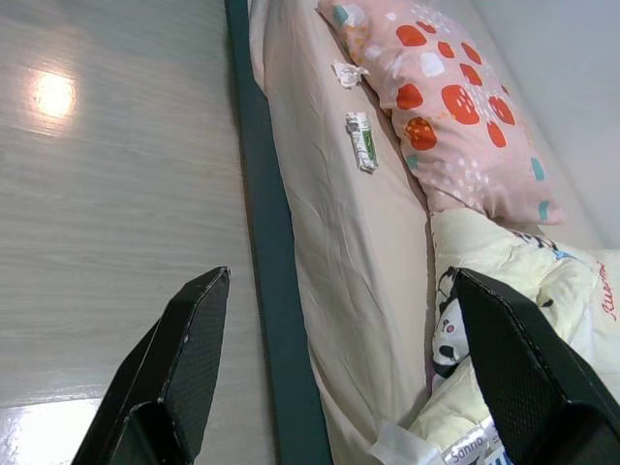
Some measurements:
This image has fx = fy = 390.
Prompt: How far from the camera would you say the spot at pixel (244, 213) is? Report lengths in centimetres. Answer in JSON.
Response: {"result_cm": 104.9}

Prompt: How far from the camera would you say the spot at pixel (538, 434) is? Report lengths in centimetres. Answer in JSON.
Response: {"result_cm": 7.4}

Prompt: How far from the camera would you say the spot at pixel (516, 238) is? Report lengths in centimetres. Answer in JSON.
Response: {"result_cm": 65.3}

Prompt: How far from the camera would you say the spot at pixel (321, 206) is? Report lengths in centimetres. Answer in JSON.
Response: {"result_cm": 69.9}

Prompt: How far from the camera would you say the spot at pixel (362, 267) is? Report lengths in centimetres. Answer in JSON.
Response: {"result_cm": 60.3}

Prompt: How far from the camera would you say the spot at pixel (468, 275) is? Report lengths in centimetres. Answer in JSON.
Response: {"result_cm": 10.9}

